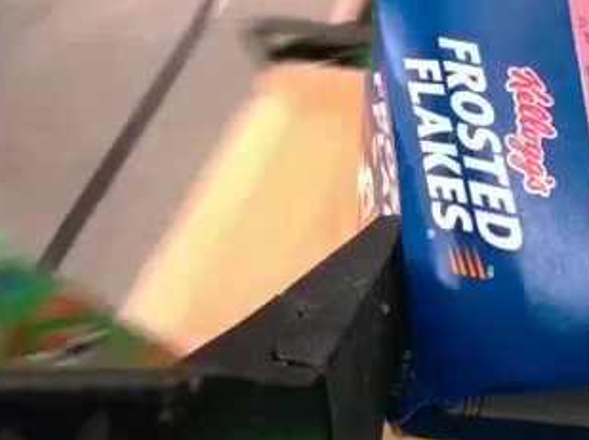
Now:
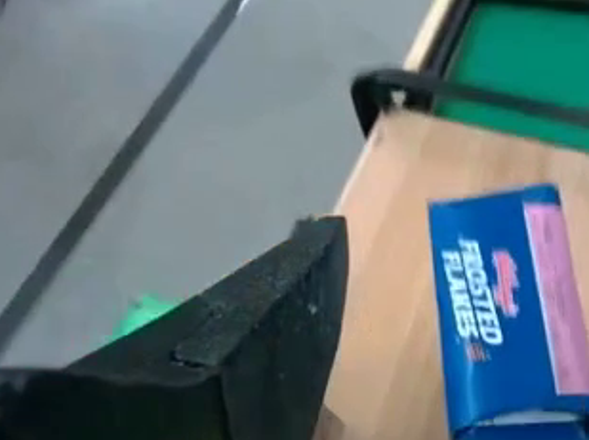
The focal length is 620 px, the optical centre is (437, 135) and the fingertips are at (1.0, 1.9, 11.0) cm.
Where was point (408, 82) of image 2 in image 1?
[312, 31]
